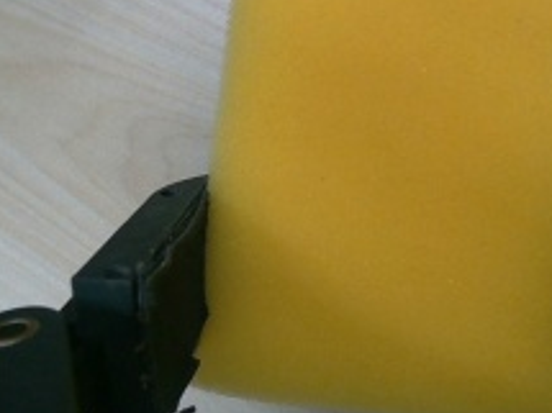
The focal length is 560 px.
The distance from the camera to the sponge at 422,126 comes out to 87 mm.
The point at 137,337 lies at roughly 71 mm from the camera.
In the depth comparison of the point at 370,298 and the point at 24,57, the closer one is the point at 370,298.
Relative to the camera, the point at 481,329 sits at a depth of 85 mm.
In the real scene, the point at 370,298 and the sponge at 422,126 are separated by 29 mm, point to point.
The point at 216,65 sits 187 mm from the camera.
